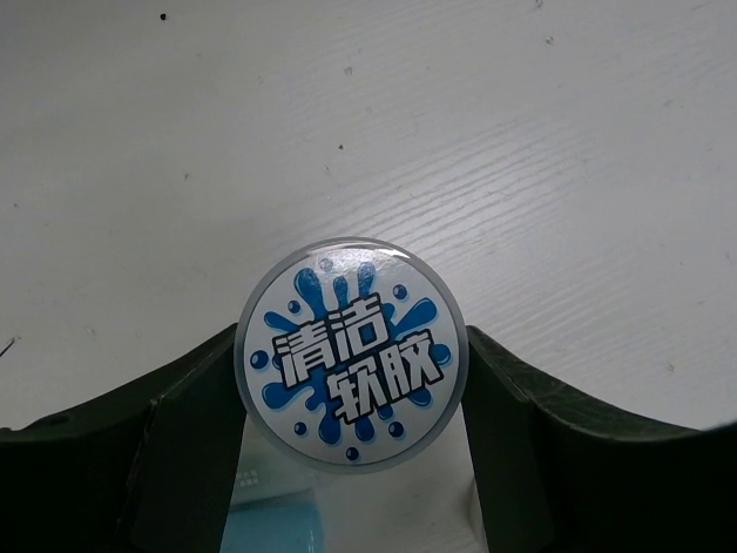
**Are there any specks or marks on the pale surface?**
Yes, several small ones.

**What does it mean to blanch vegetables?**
Boil them briefly, then chill in ice water.

**How far does the camera sit from the point at (660, 174)? Round it. Reply in plain English.**
20 centimeters from the camera.

**Tell me how far into the scene the point at (386, 378) sits, measured from the camera. Round it. Reply in plain English.**
It's roughly 12 centimeters from the lens.

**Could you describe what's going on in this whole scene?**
Two dark gripper fingers are on either side of a round container, whose lid has blue splashes and bold Chinese characters. Below is a pale, wood-grained surface with small dark specks and marks. Part of a light blue object shows near the bottom edge.

**40 centimeters — is the white grained table @ (558, 172) closer than that to the camera?**
Yes.

**Of the point at (326, 189) and the blue splash label @ (351, 353), which lies nearer to the camera? Reply in plain English.**
Looks like the blue splash label @ (351, 353).

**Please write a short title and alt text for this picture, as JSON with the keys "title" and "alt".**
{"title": "Round Tub in the Gripper", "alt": "A round container with Chinese lettering on its lid between two dark gripper fingers, above a pale wood-grained surface."}

